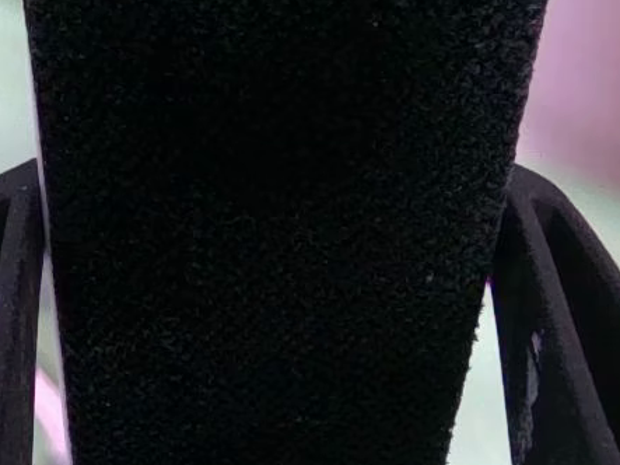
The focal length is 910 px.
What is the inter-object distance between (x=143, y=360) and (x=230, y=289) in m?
0.016

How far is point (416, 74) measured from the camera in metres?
0.100

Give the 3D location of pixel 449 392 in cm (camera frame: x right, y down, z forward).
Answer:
(1.8, 2.1, 12.2)

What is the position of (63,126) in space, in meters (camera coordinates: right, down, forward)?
(-0.027, -0.012, 0.098)

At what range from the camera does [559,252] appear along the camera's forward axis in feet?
0.388

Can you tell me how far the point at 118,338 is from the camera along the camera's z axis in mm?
113

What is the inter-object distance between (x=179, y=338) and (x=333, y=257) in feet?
0.072

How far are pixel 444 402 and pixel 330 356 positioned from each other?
0.057ft

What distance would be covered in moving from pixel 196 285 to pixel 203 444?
2.6 centimetres

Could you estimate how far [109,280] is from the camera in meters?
0.109

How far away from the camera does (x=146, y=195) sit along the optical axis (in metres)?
0.104

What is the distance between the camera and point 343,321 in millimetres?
115

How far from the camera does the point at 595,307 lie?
0.111 metres

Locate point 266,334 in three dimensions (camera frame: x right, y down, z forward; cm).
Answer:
(-0.6, 1.3, 11.5)

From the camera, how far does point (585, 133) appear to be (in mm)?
285

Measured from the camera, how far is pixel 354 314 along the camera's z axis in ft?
0.376
